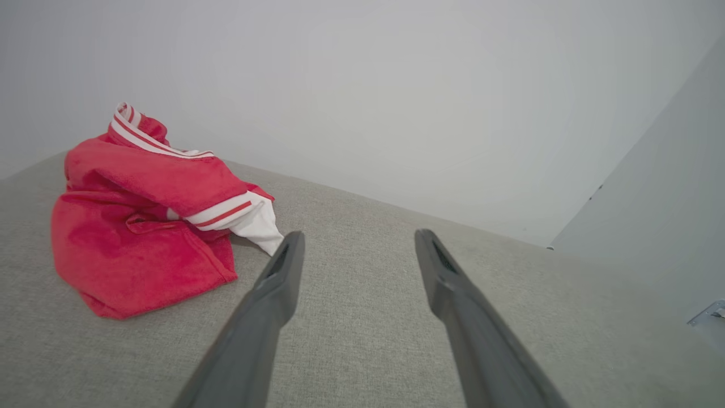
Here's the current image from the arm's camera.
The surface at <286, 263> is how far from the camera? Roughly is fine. about 0.09 m
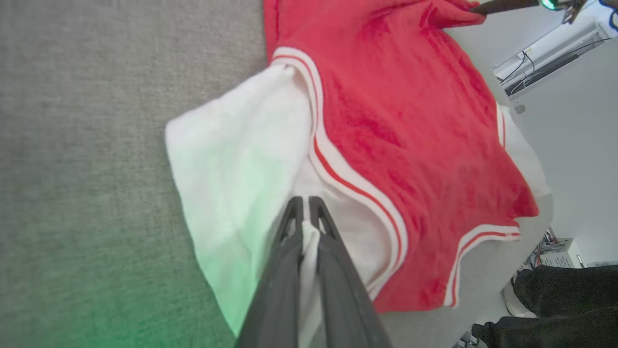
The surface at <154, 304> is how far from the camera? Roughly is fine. about 0.08 m
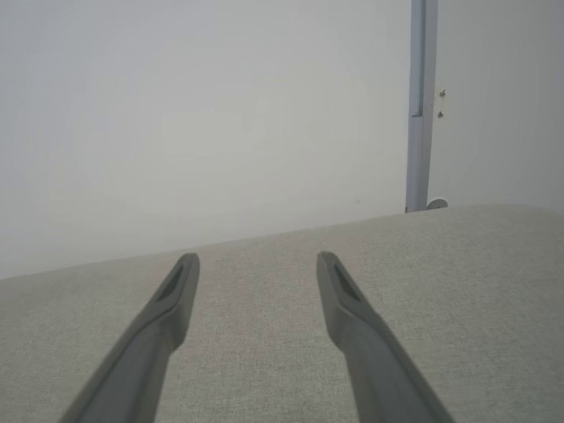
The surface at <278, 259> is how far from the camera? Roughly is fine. about 0.39 m
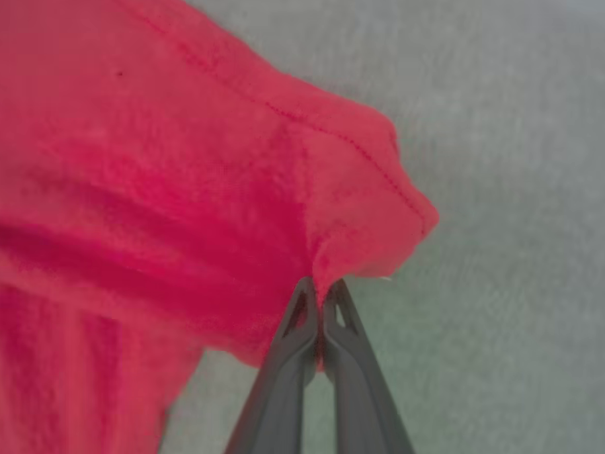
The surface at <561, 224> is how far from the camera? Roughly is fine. about 0.17 m
